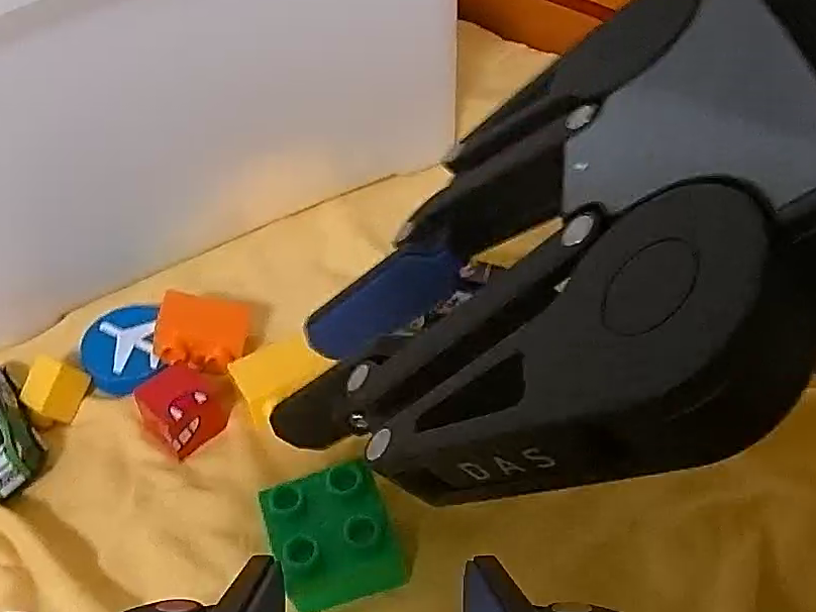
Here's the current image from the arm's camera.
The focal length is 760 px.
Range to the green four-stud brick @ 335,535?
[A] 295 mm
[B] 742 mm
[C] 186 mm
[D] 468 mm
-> [C] 186 mm
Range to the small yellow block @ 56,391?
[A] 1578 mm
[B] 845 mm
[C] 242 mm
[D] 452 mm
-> [C] 242 mm
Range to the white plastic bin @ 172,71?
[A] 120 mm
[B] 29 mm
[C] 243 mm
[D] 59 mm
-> [C] 243 mm
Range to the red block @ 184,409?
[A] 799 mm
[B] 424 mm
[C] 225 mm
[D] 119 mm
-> [C] 225 mm
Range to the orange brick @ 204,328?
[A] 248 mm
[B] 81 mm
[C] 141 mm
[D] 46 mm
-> [A] 248 mm
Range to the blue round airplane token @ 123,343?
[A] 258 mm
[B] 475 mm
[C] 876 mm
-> [A] 258 mm
